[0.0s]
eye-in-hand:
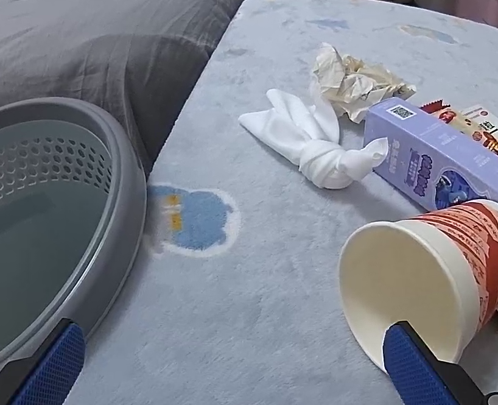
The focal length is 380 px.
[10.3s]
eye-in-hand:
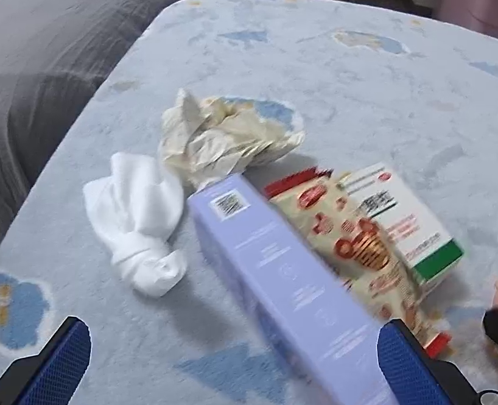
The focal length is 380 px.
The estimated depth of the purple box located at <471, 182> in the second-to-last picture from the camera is 17.5 cm.
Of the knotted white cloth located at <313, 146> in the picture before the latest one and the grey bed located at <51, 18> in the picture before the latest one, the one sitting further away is the grey bed.
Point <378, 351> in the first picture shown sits 15.9 cm from the camera.
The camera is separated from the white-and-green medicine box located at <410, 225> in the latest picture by 19.6 cm.
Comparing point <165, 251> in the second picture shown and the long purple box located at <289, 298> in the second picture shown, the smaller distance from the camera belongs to the long purple box located at <289, 298> in the second picture shown.
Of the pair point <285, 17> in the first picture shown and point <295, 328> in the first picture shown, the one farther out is point <285, 17> in the first picture shown.
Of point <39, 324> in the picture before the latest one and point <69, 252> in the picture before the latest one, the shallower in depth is point <39, 324> in the picture before the latest one.
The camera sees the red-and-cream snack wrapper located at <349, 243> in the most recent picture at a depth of 18.6 cm.
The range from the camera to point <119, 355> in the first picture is 16.3 cm.
